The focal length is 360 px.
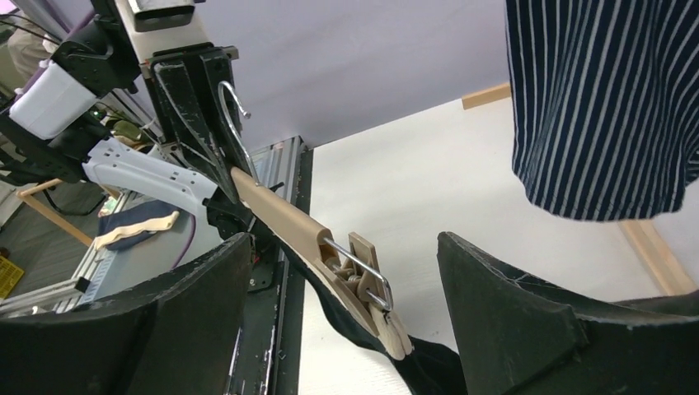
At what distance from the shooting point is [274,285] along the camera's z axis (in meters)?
0.59

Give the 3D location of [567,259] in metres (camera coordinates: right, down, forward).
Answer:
(0.271, 0.075, 0.437)

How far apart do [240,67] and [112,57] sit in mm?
408

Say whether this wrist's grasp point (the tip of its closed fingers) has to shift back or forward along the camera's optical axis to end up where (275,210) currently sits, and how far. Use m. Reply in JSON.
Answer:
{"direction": "forward", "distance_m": 0.084}

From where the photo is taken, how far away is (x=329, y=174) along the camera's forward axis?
0.73 metres

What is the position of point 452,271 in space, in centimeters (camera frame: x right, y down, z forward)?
(3.8, 2.6, 12.8)

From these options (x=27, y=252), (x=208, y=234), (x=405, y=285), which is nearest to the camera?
(x=405, y=285)

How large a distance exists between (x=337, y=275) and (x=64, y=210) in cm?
384.2

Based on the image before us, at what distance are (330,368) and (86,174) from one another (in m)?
0.47

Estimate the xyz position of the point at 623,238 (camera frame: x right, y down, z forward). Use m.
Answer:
(0.334, 0.048, 0.427)

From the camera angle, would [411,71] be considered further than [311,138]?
No

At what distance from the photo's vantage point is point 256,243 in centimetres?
61.3

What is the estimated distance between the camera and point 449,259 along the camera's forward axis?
13.2 cm

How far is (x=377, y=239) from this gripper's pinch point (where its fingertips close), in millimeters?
428

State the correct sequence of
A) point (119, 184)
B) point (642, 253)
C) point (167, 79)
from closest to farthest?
point (167, 79), point (642, 253), point (119, 184)

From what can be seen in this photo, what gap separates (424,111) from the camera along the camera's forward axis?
741 mm

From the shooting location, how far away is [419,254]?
1.717 ft

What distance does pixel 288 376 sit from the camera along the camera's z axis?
1.579 feet

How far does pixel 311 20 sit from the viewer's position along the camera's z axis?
67.7 cm

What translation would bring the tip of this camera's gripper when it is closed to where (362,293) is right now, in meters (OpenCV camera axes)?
(0.009, 0.029, 0.023)

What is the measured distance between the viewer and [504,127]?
2.047ft

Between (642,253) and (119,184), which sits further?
(119,184)

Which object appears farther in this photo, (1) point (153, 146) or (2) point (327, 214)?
(1) point (153, 146)

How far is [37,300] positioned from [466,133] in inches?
39.38

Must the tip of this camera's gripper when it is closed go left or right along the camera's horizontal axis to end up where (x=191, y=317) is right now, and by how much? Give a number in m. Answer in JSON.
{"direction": "left", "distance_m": 0.038}

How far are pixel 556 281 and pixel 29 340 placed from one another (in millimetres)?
486

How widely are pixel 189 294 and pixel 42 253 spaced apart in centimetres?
366.3
